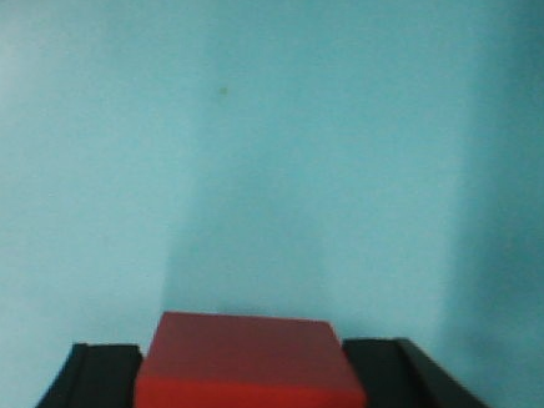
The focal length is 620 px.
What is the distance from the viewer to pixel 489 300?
0.145 metres

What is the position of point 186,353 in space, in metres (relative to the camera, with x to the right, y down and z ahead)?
(-0.014, 0.025, 0.102)

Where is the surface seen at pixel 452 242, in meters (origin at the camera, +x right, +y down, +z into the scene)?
(0.041, 0.009, 0.144)

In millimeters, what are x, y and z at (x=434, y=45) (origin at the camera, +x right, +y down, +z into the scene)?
(36, -35, 140)

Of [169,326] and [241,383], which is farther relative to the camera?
[169,326]

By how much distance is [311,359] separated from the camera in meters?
0.104

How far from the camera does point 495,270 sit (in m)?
0.145

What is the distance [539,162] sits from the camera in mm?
143

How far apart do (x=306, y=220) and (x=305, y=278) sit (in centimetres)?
1.4

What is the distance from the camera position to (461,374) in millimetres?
147

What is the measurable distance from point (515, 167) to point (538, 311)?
0.034 m

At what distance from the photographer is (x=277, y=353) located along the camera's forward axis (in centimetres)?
10.6

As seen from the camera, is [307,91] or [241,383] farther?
[307,91]

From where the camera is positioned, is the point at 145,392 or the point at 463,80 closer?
the point at 145,392

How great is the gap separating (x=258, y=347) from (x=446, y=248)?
57 mm

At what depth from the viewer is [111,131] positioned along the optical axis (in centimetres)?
14.2

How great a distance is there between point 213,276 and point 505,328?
0.068 meters

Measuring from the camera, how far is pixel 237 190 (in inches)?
5.64

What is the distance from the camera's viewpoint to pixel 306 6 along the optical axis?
138 mm

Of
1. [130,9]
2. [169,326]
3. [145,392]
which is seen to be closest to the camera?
[145,392]

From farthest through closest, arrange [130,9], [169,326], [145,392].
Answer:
[130,9]
[169,326]
[145,392]

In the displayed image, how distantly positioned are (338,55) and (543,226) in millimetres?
60

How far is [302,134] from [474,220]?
0.144 ft
